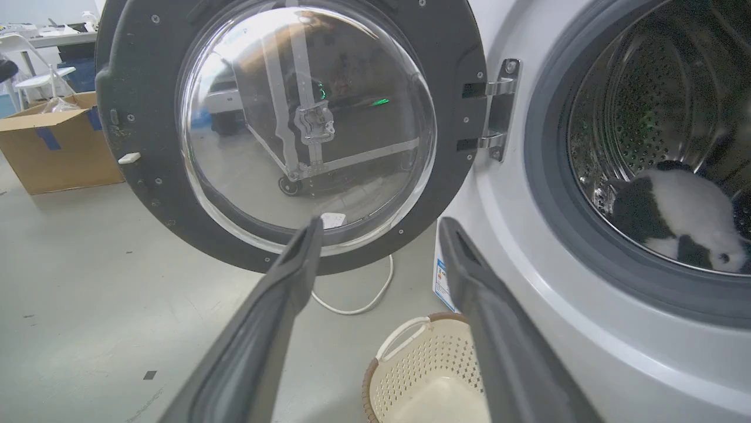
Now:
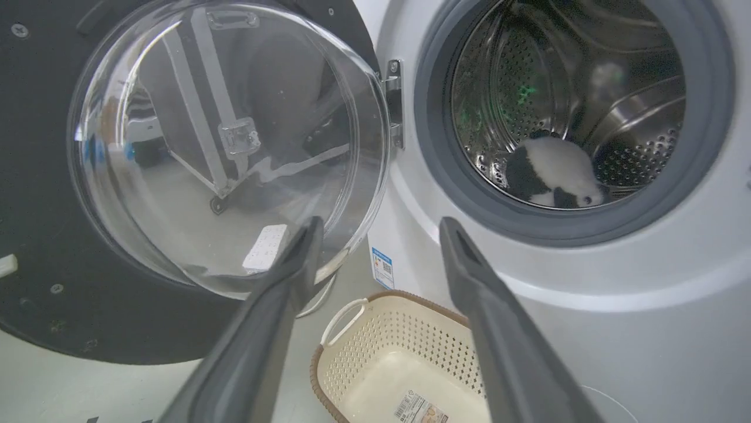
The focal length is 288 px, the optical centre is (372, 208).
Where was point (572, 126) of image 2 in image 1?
[709, 160]
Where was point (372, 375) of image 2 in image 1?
[420, 396]
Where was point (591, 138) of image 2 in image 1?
[733, 178]
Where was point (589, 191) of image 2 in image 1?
[728, 247]
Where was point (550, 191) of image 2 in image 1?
[674, 238]
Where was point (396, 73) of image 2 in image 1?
[513, 74]
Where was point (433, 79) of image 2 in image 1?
[560, 86]
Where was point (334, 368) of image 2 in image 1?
[384, 384]
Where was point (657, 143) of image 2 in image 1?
out of view
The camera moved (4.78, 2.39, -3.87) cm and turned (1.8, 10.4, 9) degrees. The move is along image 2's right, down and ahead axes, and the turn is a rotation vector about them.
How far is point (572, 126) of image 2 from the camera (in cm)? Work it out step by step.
Match in image 1: (709, 160)
Lens distortion: too large to triangulate
Estimated depth ≈ 61.7 cm
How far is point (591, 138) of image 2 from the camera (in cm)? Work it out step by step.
Match in image 1: (733, 178)
Lens distortion: too large to triangulate
Estimated depth ≈ 58.8 cm
